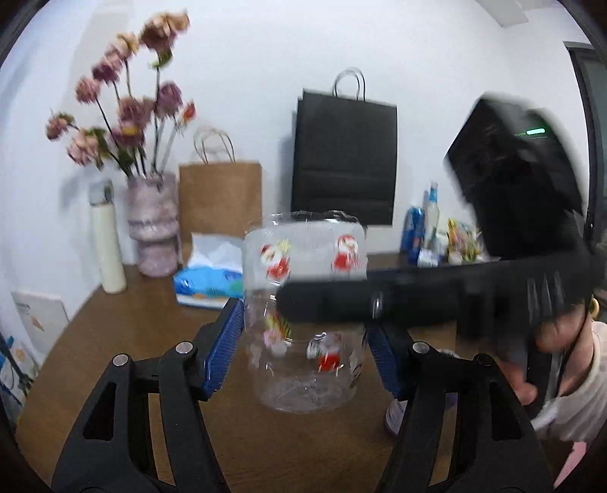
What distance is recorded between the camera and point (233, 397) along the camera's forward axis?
0.703 ft

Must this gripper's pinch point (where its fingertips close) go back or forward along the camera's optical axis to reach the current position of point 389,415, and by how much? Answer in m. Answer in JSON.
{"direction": "forward", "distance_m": 0.050}

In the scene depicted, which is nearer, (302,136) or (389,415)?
(389,415)

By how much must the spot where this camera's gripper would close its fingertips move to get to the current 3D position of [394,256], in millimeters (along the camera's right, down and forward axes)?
(314, 16, 615)

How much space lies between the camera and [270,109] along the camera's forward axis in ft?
1.758

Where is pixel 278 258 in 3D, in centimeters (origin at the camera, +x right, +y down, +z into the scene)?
(-1.0, 0.7, 10.0)

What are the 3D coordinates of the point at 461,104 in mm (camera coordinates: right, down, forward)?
(684, -586, 696)

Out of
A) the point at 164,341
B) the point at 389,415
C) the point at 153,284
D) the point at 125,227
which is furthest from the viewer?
the point at 125,227

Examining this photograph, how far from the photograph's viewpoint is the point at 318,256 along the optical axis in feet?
0.324

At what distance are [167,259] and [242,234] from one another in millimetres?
193

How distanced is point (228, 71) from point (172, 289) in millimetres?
554

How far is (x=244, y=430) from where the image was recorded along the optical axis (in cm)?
17.4

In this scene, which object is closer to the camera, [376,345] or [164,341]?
[376,345]

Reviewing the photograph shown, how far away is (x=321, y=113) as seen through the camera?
473 mm

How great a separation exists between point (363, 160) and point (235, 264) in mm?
366

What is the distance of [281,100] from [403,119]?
0.407 metres

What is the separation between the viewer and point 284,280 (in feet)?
0.318

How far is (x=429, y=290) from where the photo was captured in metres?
0.060

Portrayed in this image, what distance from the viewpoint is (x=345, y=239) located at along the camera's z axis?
0.102 meters

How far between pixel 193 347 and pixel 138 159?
0.490m

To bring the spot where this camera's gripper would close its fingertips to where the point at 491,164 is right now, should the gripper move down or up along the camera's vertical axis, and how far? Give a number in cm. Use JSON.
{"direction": "up", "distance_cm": 7.5}

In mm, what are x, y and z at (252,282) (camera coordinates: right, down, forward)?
(-22, 18, 102)

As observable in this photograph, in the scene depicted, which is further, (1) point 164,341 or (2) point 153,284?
(2) point 153,284

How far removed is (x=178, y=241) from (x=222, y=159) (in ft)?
0.758

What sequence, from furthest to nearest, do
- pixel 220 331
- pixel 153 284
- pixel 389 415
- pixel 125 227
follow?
pixel 125 227 → pixel 153 284 → pixel 389 415 → pixel 220 331

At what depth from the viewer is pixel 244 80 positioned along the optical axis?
1.611ft

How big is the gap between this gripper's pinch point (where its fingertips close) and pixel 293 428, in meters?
0.166
